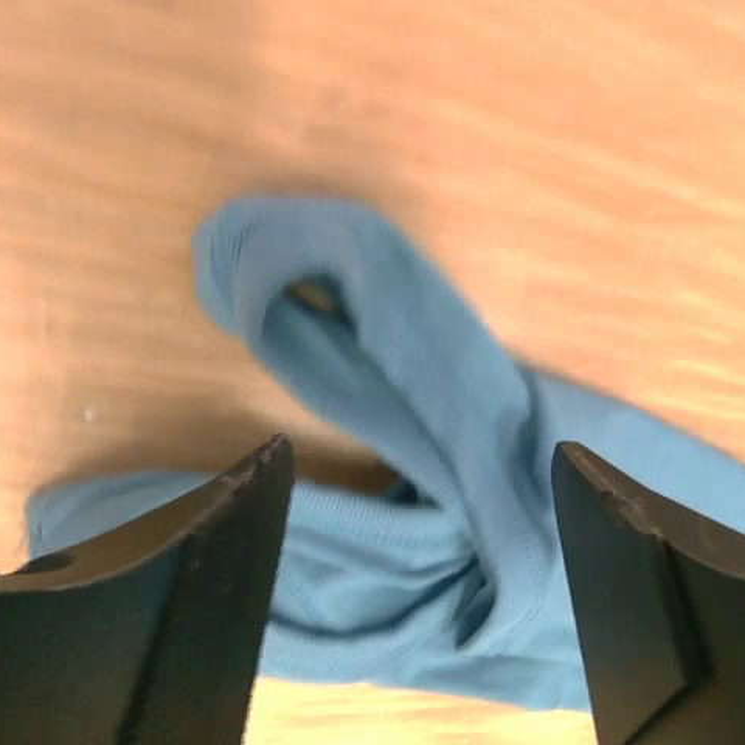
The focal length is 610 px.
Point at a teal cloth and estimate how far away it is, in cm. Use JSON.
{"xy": [427, 585], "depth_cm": 22.7}
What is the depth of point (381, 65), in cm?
19.3
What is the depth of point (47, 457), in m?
0.192
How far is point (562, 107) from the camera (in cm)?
21.6
